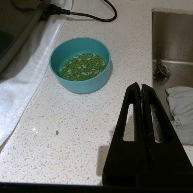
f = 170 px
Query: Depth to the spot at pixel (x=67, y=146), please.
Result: I'd estimate 0.309m.
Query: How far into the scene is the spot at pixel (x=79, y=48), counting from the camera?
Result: About 0.373m from the camera.
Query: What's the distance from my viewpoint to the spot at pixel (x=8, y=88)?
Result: 0.379m from the camera.
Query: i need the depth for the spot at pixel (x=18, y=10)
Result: It's about 0.335m away.
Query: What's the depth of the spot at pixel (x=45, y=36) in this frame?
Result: 0.447m from the camera.
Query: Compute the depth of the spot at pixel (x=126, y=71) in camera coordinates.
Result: About 0.373m from the camera.
